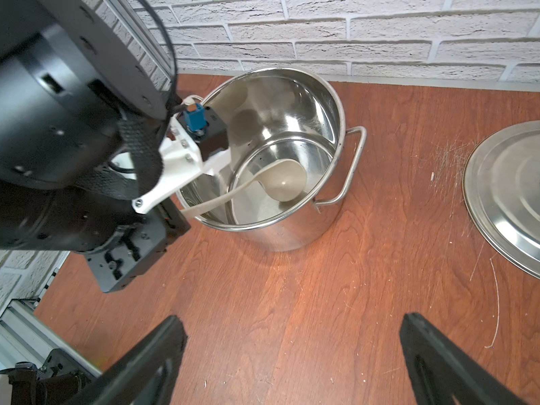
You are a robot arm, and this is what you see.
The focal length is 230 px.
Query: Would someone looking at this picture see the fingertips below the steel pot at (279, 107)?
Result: Yes.
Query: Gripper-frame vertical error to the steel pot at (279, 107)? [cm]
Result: It's 4.0 centimetres up in the gripper's frame.
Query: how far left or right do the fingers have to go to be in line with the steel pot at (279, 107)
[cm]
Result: I'd say 3.3 centimetres left.
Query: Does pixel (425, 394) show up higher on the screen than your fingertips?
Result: No.
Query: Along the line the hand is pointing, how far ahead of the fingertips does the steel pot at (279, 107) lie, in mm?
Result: About 404 millimetres, forward only.
